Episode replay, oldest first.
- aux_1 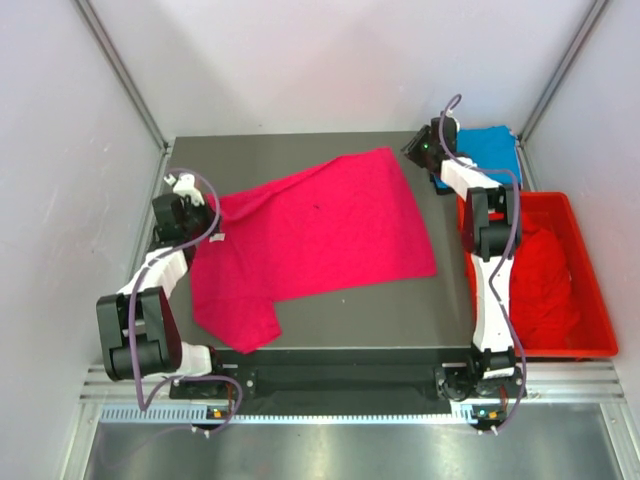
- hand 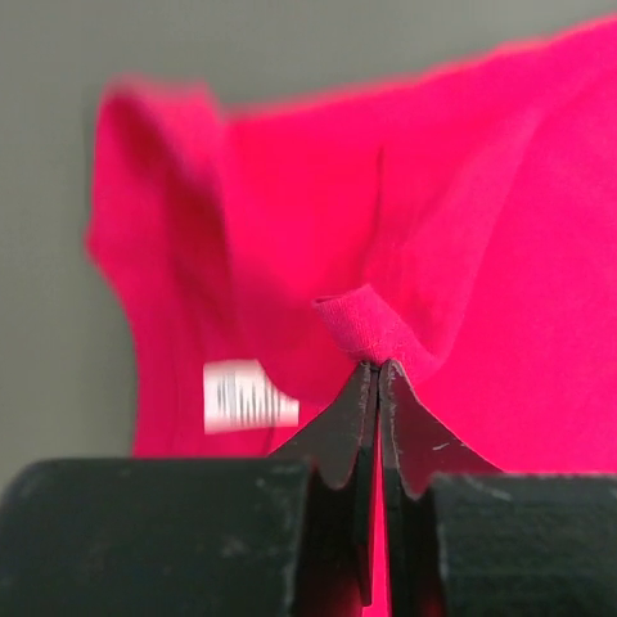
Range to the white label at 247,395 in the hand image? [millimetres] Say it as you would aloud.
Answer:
two hundred twenty-nine millimetres
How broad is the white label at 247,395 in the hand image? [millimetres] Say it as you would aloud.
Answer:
thirty-five millimetres
